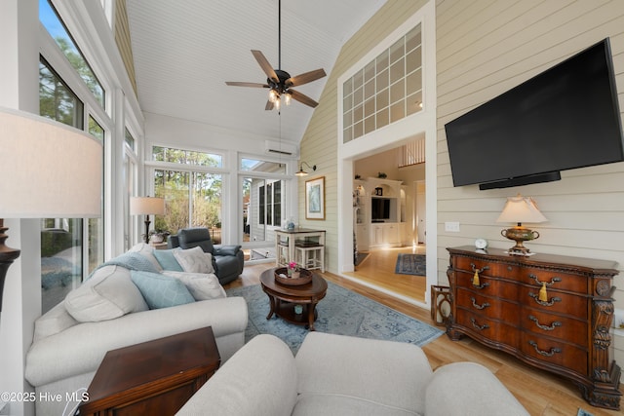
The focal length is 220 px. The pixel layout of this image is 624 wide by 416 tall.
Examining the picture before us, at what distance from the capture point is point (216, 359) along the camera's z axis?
102cm

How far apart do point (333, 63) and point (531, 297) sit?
4.90m

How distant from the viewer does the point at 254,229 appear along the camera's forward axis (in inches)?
256

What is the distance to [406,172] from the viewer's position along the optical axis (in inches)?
333

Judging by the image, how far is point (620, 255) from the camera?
1.62m

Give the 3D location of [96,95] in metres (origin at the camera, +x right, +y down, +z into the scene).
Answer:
(-2.29, -1.19, 2.34)

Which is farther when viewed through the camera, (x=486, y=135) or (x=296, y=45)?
(x=296, y=45)

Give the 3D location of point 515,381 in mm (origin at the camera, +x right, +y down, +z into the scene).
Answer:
(1538, 1313, 1670)

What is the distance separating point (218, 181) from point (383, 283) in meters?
4.15

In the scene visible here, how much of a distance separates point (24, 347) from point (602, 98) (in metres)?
3.51

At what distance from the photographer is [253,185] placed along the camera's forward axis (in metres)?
6.60

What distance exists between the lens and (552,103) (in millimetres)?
1669

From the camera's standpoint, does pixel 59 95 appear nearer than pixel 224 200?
Yes

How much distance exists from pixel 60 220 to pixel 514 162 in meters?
3.70

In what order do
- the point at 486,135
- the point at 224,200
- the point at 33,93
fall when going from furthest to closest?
the point at 224,200 → the point at 486,135 → the point at 33,93

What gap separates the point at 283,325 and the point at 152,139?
14.5ft

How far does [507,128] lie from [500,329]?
1.74 meters

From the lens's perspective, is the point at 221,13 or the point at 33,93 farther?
the point at 221,13

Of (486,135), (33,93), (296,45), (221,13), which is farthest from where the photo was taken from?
(296,45)

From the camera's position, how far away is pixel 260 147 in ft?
18.2

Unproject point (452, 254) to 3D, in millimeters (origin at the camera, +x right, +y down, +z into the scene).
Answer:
(1399, 465, 2191)

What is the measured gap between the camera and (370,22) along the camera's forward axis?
3752 mm

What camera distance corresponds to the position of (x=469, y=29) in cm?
245
